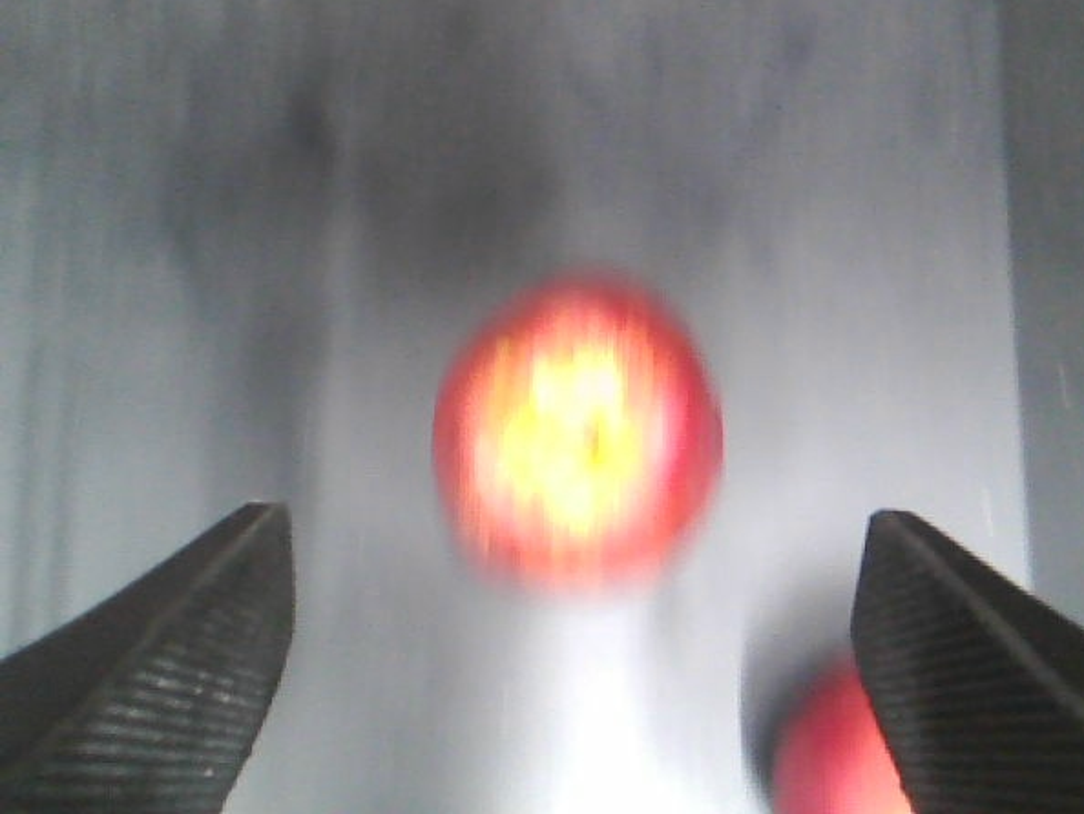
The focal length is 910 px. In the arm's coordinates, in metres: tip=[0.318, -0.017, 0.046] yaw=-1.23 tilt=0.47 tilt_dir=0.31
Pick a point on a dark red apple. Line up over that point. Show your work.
Dark red apple: at (577, 420)
Where the gripper would land: (573, 523)
Offset right in the image ≈ 0.000 m
Offset up in the image ≈ 0.021 m
Image right, in the arm's axes = (cos(yaw), sin(yaw)) = (cos(-1.23), sin(-1.23)) = (0.334, -0.942)
Image up, in the arm's axes = (-sin(yaw), cos(yaw)) = (0.942, 0.334)
Move = offset right * image right + offset up * image up = 0.000 * (0.334, -0.942) + 0.021 * (0.942, 0.334) = (0.020, 0.007) m
Target = tip + move = (0.318, -0.017) + (0.020, 0.007) = (0.338, -0.010) m
Length of the move = sqrt(0.020^2 + 0.007^2) = 0.021 m
Already lined up (within 0.02 m)? 0.021 >= 0.02, so no
